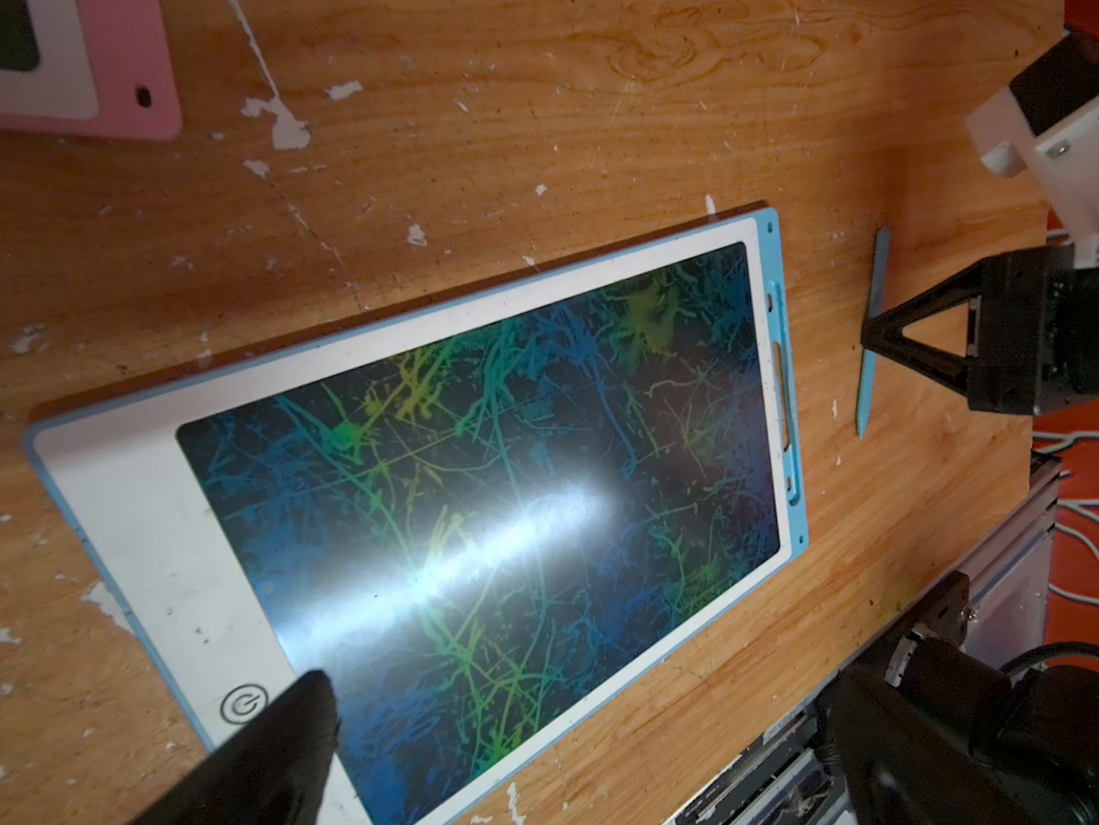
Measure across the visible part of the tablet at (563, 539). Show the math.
Physical size ≈ 29.5 cm
Edges: (156, 662), (800, 469)
Size in pixels = √((800 − 156)² + (662 − 469)²) = 672 px
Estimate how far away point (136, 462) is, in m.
0.138
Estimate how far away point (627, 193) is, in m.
0.207
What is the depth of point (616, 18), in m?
0.191
